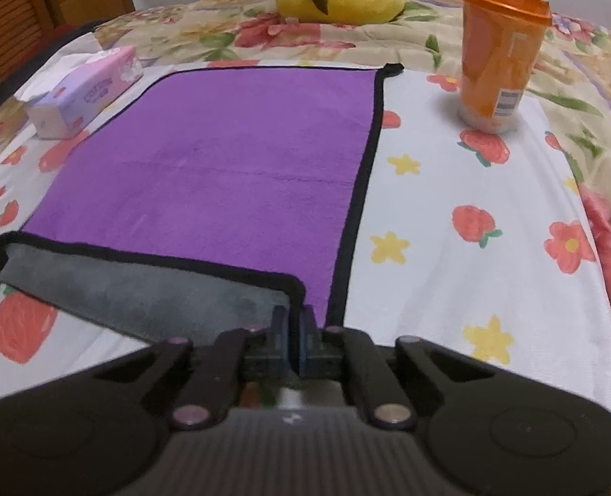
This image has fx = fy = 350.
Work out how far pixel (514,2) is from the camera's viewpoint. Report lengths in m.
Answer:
0.169 m
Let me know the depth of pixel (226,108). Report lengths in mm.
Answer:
311 mm
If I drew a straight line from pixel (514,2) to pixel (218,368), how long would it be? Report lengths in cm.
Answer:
28.8 cm
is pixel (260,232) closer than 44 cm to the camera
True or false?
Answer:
true
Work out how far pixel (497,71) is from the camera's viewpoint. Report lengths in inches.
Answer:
8.7 in
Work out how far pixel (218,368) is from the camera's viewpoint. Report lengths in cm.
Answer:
7.5 cm
